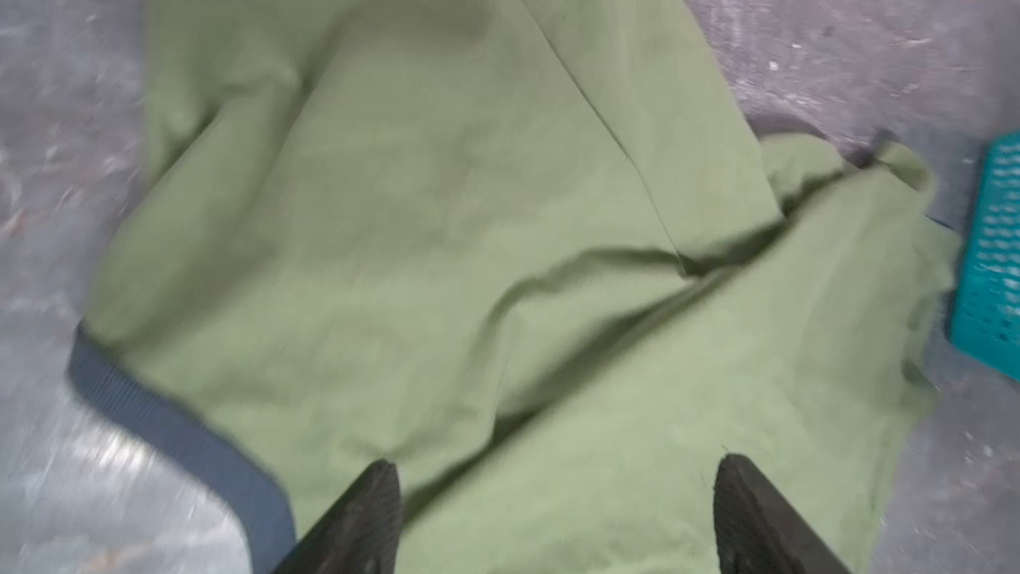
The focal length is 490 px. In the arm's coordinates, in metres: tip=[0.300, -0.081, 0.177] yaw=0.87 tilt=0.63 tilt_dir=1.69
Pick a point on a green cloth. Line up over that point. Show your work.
Green cloth: at (469, 252)
Going straight down, the gripper lands at: (401, 321)
Offset right in the picture ≈ 0.034 m
Offset up in the picture ≈ 0.030 m
Picture right, in the arm's axes = (cos(yaw), sin(yaw)) = (cos(0.87), sin(0.87)) = (0.645, 0.764)
Picture up, in the arm's axes = (-sin(yaw), cos(yaw)) = (-0.764, 0.645)
Move = offset right × picture right + offset up × picture up = 0.034 × (0.645, 0.764) + 0.030 × (-0.764, 0.645) = (-0.001, 0.045) m
New position = tip + move = (0.300, -0.081) + (-0.001, 0.045) = (0.299, -0.036) m
Distance to move = √((-0.001)² + 0.045²) = 0.045 m
Already lined up (within 0.02 m)? 0.045 ≥ 0.02, so no
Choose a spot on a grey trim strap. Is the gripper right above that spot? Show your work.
Grey trim strap: at (146, 414)
Going straight down, the gripper lands at: (401, 321)
Offset right in the picture ≈ -0.099 m
Offset up in the picture ≈ -0.026 m
Picture right, in the arm's axes = (cos(yaw), sin(yaw)) = (cos(0.87), sin(0.87)) = (0.645, 0.764)
Picture up, in the arm's axes = (-sin(yaw), cos(yaw)) = (-0.764, 0.645)
Move = offset right × picture right + offset up × picture up = -0.099 × (0.645, 0.764) + (-0.026) × (-0.764, 0.645) = (-0.044, -0.092) m
New position = tip + move = (0.300, -0.081) + (-0.044, -0.092) = (0.256, -0.173) m
Distance to move = √((-0.044)² + (-0.092)²) = 0.102 m
Lined up (within 0.02 m)? 0.102 ≥ 0.02, so no
